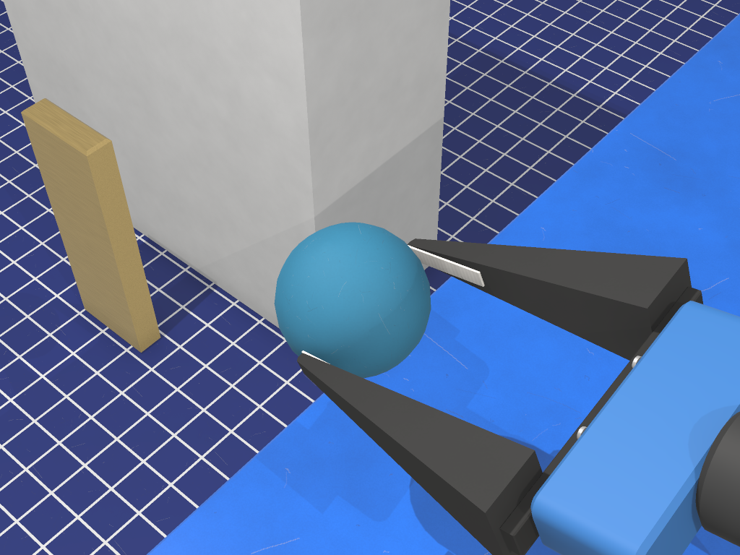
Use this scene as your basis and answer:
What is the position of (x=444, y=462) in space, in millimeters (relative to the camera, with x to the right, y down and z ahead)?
(25, 62, 344)

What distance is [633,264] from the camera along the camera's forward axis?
379 mm

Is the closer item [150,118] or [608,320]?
[608,320]

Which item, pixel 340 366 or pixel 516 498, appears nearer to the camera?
pixel 516 498

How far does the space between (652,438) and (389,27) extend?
37.57 inches

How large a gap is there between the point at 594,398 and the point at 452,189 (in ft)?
4.028

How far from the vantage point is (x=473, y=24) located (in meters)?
2.091

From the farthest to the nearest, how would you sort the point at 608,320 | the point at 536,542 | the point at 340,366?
the point at 536,542 > the point at 340,366 > the point at 608,320

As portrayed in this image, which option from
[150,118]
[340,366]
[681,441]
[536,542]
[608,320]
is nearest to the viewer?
[681,441]

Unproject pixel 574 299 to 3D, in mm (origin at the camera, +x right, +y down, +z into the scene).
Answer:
(77, 8, 387)

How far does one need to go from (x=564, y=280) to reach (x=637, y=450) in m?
0.083

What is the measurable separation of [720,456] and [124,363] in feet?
4.220

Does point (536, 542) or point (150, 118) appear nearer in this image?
point (536, 542)

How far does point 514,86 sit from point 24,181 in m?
0.911

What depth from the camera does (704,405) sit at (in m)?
0.330

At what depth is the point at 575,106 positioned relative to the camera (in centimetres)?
190.5

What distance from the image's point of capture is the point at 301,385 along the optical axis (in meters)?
1.475

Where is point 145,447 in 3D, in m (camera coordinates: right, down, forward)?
(-0.307, 0.233, 1.405)

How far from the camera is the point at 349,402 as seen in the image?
1.265ft

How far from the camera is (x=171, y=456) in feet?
4.579

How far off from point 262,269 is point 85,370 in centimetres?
30.1

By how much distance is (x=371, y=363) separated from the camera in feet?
1.374

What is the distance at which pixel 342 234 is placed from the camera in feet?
1.379
